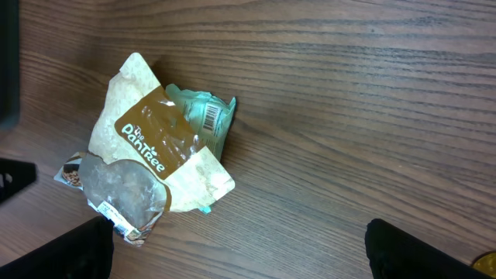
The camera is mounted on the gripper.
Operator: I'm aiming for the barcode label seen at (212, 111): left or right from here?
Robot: left
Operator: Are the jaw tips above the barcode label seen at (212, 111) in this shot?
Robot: no
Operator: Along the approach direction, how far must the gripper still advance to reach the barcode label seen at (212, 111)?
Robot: 16.7 cm
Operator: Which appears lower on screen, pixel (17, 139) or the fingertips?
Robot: the fingertips
